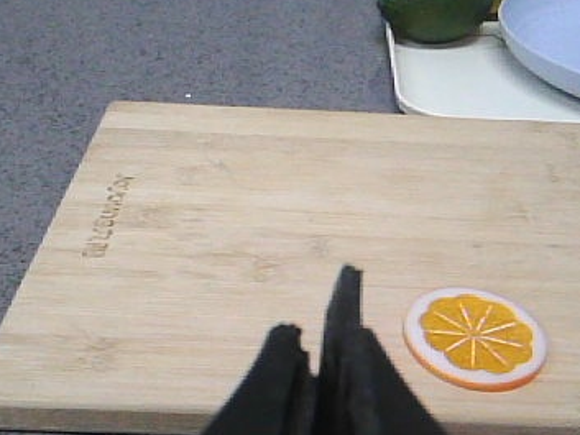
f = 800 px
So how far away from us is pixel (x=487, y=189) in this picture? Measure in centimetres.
42.5cm.
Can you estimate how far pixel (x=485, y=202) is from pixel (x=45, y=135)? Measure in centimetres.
26.3cm.
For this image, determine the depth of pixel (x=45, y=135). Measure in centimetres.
49.2cm.
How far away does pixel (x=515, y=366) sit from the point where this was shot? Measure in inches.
12.4in.
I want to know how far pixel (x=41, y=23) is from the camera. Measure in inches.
24.8in.
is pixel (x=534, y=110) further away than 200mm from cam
Yes.
